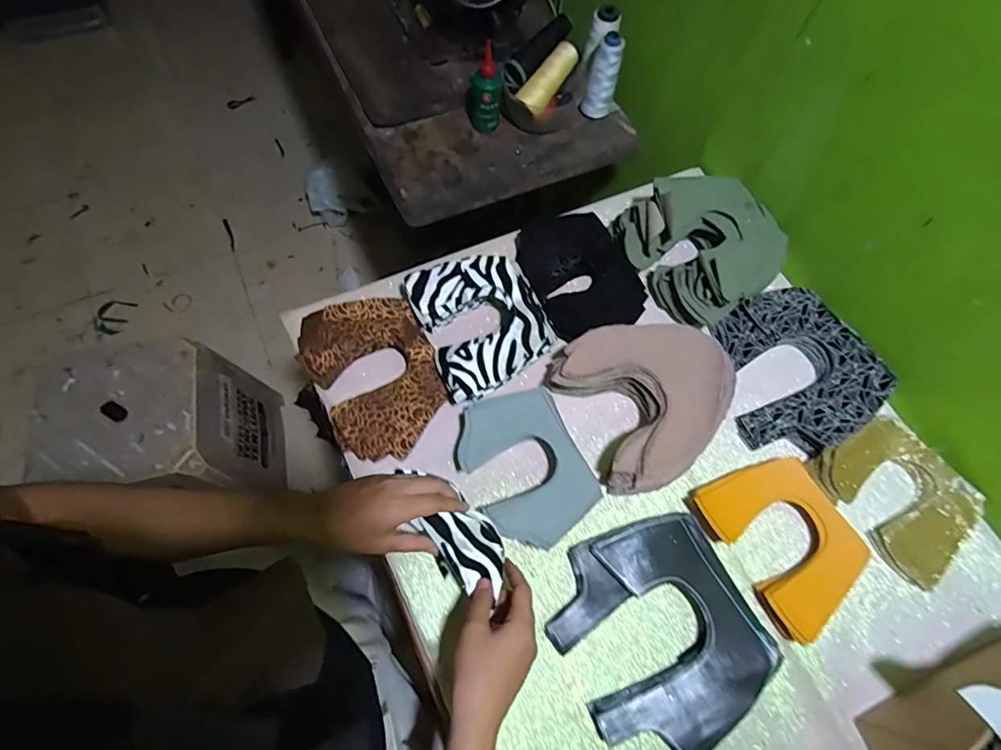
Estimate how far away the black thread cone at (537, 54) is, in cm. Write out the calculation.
Endpoints: (567, 16), (505, 84)
Physical size ≈ 13.1 cm
Size in the image = sqrt((567 - 505)^2 + (84 - 16)^2) = 92 px
Focal length ≈ 490 px
Distance from the camera = focal length * physical size / size in the image = 490 * 13.1 / 92 = 69.8 cm
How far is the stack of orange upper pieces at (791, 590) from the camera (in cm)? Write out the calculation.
Endpoints: (705, 484), (815, 640)
Physical size ≈ 19.8 cm
Size in the image = sqrt((815 - 705)^2 + (640 - 484)^2) = 191 px
Distance from the camera = focal length * physical size / size in the image = 490 * 19.8 / 191 = 50.8 cm
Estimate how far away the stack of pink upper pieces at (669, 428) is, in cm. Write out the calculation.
Endpoints: (599, 463), (736, 381)
Physical size ≈ 17.6 cm
Size in the image = sqrt((736 - 599)^2 + (463 - 381)^2) = 160 px
Distance from the camera = focal length * physical size / size in the image = 490 * 17.6 / 160 = 53.9 cm
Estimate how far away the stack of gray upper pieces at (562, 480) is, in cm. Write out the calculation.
Endpoints: (482, 398), (561, 538)
Physical size ≈ 17.1 cm
Size in the image = sqrt((561 - 482)^2 + (538 - 398)^2) = 161 px
Distance from the camera = focal length * physical size / size in the image = 490 * 17.1 / 161 = 52.0 cm
